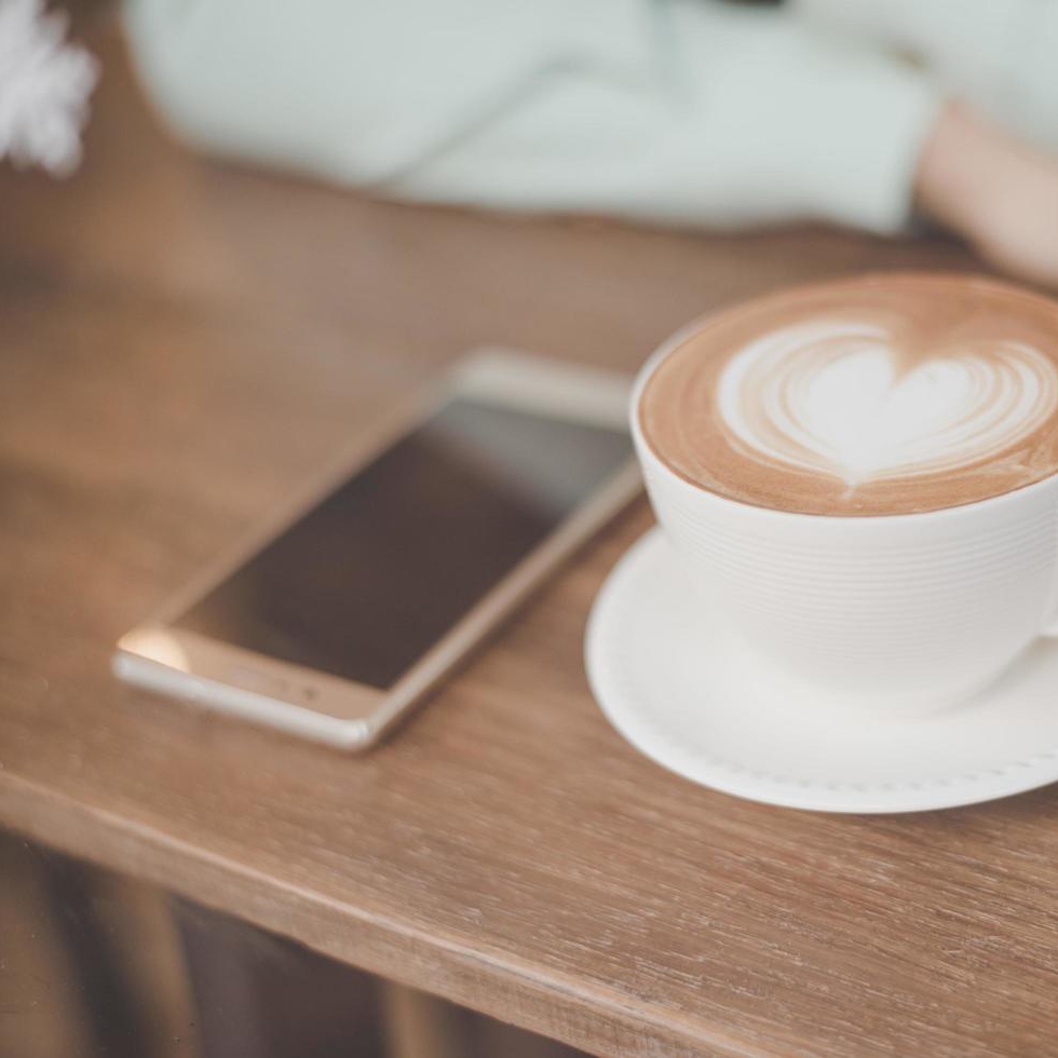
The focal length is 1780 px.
**Question:** The white saucer at 866,753: less than 60 centimetres from camera? Yes or no?
**Answer:** Yes.

**Question:** What distance separates the spot at 1022,67 from the camera? A rough figure will do. Say it as you would aloud.
**Answer:** Fifty-three centimetres.

**Question:** Could you estimate how far the spot at 404,734 is from the camera? A rough figure will do. Say it as you would aloud.
**Answer:** Thirty-eight centimetres.

**Question:** What's the depth to the coffee cup at 917,483? A rough figure will do. Say it as you would aloud.
**Answer:** Thirty-four centimetres.

